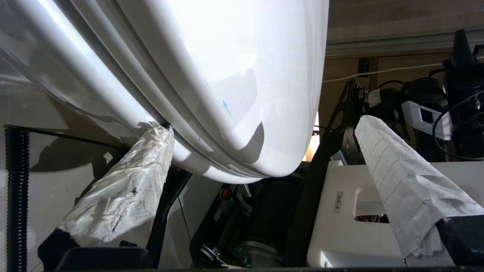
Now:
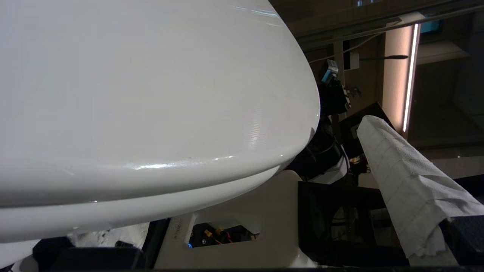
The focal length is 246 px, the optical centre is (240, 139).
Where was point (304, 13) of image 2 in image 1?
[424, 14]
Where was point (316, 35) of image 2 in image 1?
[450, 36]
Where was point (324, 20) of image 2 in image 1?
[467, 20]
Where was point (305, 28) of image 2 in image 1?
[438, 27]
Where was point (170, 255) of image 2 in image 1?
[333, 222]
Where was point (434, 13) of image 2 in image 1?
out of view
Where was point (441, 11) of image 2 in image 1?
out of view
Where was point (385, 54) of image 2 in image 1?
out of view
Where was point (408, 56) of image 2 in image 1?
out of view
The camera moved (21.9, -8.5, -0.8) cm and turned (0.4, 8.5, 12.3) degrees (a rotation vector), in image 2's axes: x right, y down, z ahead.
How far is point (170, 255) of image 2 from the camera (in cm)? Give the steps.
In image 1: (333, 222)
Lens distortion: small
Without the rotation = (333, 222) rotated by (-0.4, -8.5, -12.3) degrees = (308, 203)
Shift in x = 308 − 170 = 138 px
Pixels from centre = 308 − 240 = 68 px
Depth = (focal length × move right − pixels from centre × move ahead) / shift = (246 × 21.9 − 68 × (-0.8)) / 138 = (5387.4 − (-54.4)) / 138 = 5441.8 / 138 = 39.4 cm
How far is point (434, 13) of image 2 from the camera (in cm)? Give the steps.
In image 1: out of view, so can't triangulate
Depth ≈ 83.5 cm
